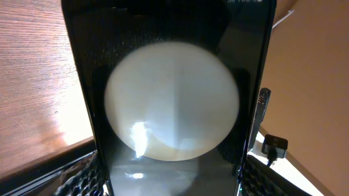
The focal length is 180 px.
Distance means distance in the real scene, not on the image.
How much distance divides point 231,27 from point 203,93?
0.089 feet

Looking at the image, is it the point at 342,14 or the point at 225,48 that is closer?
the point at 225,48

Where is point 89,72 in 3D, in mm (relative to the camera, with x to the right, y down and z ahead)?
(-34, -10, 72)

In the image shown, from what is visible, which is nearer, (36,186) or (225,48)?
(225,48)

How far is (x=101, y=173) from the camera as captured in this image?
0.285 ft

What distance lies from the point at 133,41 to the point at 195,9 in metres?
0.025

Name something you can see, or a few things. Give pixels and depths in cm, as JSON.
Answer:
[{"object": "phone", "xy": [173, 110], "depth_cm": 7.8}]

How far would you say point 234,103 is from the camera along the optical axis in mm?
78

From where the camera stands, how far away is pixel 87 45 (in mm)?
68

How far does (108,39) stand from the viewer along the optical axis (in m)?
0.067

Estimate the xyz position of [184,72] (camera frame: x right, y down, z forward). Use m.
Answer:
(0.004, -0.010, 0.072)

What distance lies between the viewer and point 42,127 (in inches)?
9.82

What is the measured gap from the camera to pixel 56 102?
0.778ft

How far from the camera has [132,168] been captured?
9.0 cm

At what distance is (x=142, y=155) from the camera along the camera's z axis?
0.285 feet

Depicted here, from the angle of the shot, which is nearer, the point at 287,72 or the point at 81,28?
the point at 81,28

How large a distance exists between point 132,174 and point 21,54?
163mm

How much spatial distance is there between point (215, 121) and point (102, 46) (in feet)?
0.180
